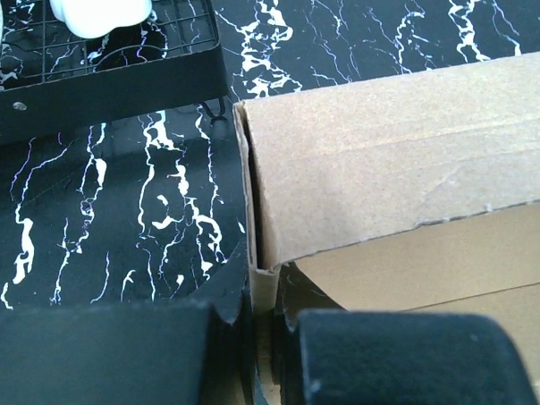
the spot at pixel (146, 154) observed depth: 301mm
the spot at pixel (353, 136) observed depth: 94mm
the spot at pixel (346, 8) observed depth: 373mm
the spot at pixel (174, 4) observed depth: 384mm
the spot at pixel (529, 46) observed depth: 343mm
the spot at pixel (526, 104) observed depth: 102mm
